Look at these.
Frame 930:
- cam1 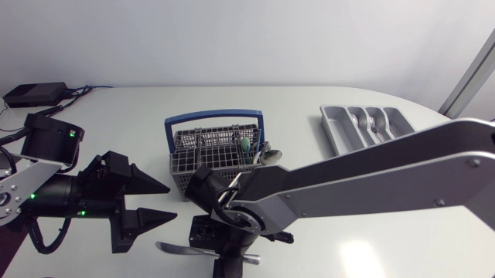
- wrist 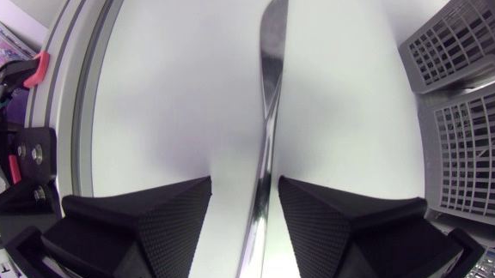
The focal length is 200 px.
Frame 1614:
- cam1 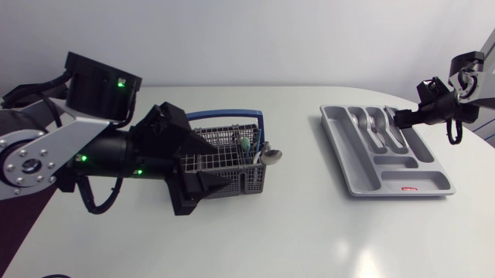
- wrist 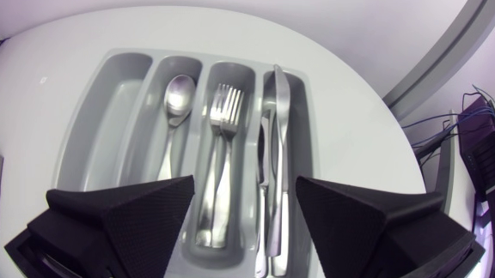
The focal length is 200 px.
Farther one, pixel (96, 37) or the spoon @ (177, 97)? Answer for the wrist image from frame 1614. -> pixel (96, 37)
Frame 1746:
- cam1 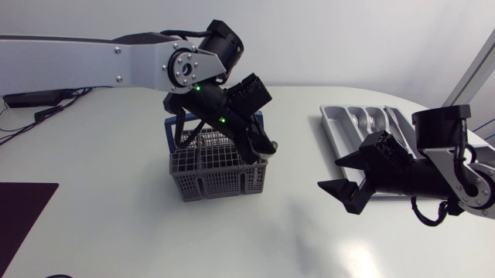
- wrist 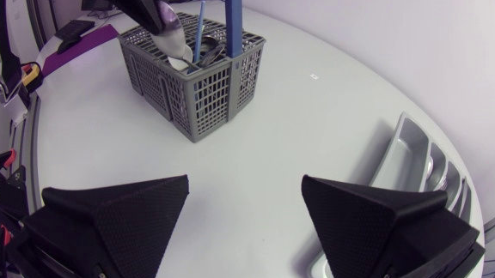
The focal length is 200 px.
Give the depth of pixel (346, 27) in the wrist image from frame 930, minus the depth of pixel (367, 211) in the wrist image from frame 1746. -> 0.075 m
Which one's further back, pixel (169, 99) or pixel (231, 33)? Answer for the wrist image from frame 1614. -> pixel (231, 33)
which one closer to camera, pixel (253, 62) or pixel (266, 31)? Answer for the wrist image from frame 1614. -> pixel (253, 62)
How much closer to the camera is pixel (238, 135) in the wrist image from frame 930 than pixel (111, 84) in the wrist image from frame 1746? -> 0.224 m
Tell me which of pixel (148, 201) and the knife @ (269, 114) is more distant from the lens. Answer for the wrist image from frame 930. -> the knife @ (269, 114)
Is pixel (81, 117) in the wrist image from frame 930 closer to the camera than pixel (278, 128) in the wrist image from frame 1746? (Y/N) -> Y
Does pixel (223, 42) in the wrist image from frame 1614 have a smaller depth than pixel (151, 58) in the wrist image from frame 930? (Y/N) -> N
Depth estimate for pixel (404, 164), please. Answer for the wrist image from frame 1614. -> 0.295 m
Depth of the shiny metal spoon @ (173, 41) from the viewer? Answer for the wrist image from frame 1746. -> 0.137 m
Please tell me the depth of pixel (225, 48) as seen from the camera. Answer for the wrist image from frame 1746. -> 0.214 m
